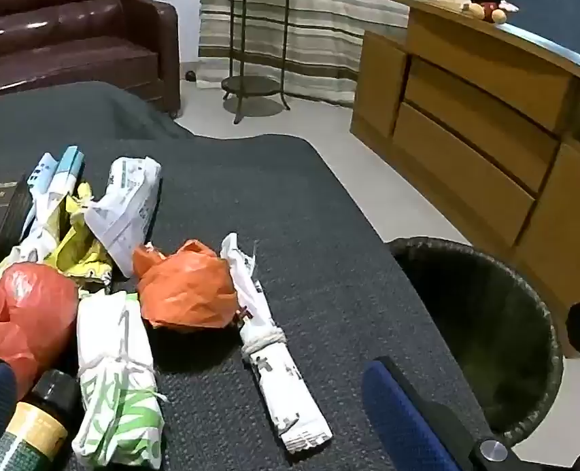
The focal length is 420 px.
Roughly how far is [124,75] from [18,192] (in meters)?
1.560

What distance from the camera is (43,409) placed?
12.1cm

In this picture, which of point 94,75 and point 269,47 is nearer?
point 94,75

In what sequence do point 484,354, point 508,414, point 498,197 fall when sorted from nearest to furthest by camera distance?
1. point 508,414
2. point 484,354
3. point 498,197

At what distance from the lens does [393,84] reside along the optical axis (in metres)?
1.502

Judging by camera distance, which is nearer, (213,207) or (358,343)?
(358,343)

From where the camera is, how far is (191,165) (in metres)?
0.305

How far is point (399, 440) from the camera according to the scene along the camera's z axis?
88 mm

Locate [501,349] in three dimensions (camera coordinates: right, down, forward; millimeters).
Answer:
(230, 114, 392)

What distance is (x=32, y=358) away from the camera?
127 millimetres

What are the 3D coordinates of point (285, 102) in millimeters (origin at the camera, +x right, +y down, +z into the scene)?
(-2, -663, 2046)

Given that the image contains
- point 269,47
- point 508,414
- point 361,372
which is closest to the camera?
point 361,372

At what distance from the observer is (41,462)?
0.107 m

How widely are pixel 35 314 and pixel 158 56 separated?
5.628 feet

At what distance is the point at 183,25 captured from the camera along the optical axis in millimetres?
2086

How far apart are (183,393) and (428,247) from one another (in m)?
0.345

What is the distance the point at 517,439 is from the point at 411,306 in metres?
0.178

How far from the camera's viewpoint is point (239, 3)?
1845mm

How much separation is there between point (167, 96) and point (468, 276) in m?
1.612

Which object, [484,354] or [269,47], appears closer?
[484,354]

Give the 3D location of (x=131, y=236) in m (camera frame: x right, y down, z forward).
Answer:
(-0.083, 0.001, 0.211)

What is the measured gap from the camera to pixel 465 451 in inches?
2.80

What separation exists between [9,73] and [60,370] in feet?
5.571
